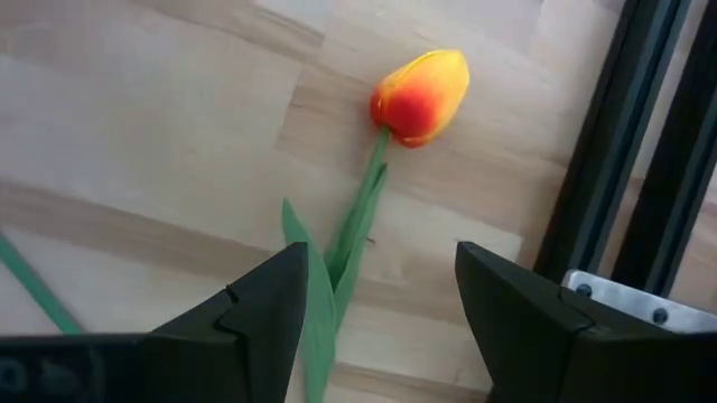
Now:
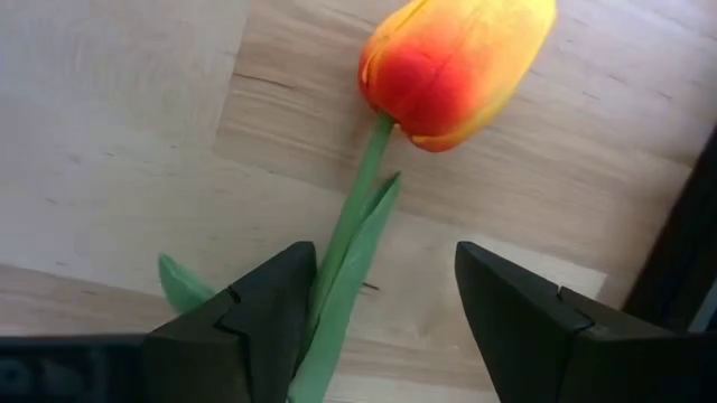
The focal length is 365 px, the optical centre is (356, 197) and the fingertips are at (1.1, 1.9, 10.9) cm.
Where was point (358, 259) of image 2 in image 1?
[364, 223]
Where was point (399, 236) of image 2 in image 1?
[387, 207]
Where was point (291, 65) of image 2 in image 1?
[323, 99]
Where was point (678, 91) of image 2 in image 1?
[549, 120]
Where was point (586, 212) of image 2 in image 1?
[506, 195]
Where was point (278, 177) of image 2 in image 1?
[313, 165]
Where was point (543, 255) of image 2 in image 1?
[479, 223]
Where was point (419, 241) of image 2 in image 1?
[400, 210]
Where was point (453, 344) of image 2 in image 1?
[425, 284]
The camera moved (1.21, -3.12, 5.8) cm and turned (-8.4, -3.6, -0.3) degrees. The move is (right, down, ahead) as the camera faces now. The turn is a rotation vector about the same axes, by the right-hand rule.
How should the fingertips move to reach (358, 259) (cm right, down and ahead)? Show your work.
Match in image 1: (364, 223)
Lens distortion: small
Corrected for the turn = (364, 223) rotated by (8.4, 3.6, 0.3) degrees = (387, 169)
Shift in y = 169 - 259 = -90 px
Pixels from centre = 169 - 197 = -28 px
Depth = (focal length · move down - pixels from centre · move ahead) / shift = (365 · (-3.12) - (-28) · 5.8) / (-90) = (-1138.8 - (-162.4)) / (-90) = -976.4 / (-90) = 10.8 cm
Right of the camera = (x - centre x) · depth / focal length = (358 - 356) · 10.8 / 365 = 0.1 cm
Down from the camera = (y - centre y) · depth / focal length = (259 - 197) · 10.8 / 365 = 1.8 cm
Offset = (right, down, depth) - fingertips = (0.1, 1.8, 10.8) - (1.1, 1.9, 10.9) = (-1.0, -0.1, -0.1) cm
Would closing now pinch that exact spot? yes
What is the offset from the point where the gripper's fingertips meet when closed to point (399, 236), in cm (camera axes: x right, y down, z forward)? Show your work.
Match in image 1: (387, 207)
Lens distortion: small
Corrected for the turn = (387, 207) rotated by (8.4, 3.6, 0.3) degrees = (411, 153)
Shift in y = 153 - 236 = -83 px
Pixels from centre = 153 - 197 = -44 px
Depth = (focal length · move down - pixels from centre · move ahead) / shift = (365 · (-3.12) - (-44) · 5.8) / (-83) = (-1138.8 - (-255.2)) / (-83) = -883.6 / (-83) = 10.6 cm
Right of the camera = (x - centre x) · depth / focal length = (399 - 356) · 10.6 / 365 = 1.2 cm
Down from the camera = (y - centre y) · depth / focal length = (236 - 197) · 10.6 / 365 = 1.1 cm
Offset = (right, down, depth) - fingertips = (1.2, 1.1, 10.6) - (1.1, 1.9, 10.9) = (0.1, -0.8, -0.3) cm
Would closing now pinch that exact spot? yes
